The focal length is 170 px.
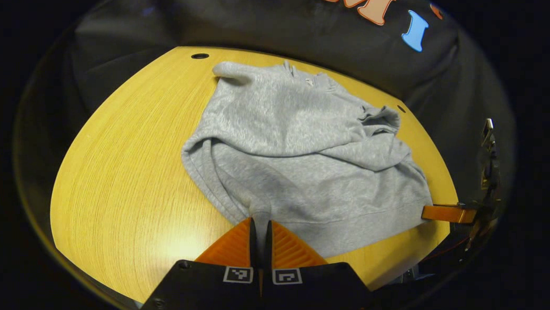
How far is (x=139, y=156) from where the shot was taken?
0.165 meters

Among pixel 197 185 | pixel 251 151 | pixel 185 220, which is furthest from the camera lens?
pixel 251 151

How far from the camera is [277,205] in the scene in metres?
0.165

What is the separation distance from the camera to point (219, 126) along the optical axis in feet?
0.663

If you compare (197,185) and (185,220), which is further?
(197,185)

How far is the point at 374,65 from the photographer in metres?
0.472

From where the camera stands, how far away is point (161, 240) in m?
0.118

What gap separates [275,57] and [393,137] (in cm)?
45.9

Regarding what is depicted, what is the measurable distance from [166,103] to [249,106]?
0.501 ft

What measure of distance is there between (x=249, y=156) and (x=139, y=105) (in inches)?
9.11

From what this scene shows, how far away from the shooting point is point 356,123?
27.8 cm

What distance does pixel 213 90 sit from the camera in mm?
280

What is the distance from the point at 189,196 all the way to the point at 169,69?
36.1 cm

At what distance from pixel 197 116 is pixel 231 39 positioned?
391 mm

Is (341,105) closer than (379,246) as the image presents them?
No

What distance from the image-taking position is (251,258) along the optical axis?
0.083 metres

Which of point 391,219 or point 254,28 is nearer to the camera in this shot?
point 391,219

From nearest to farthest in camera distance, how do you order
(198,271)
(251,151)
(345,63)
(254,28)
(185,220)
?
(198,271)
(185,220)
(251,151)
(254,28)
(345,63)

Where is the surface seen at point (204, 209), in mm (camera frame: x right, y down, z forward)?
(-72, 64, 155)

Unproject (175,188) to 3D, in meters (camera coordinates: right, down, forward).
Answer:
(-0.109, 0.042, 0.158)

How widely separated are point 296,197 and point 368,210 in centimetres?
10.6

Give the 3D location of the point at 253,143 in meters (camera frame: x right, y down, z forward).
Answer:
(-0.026, -0.016, 0.203)

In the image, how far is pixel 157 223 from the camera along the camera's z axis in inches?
5.05
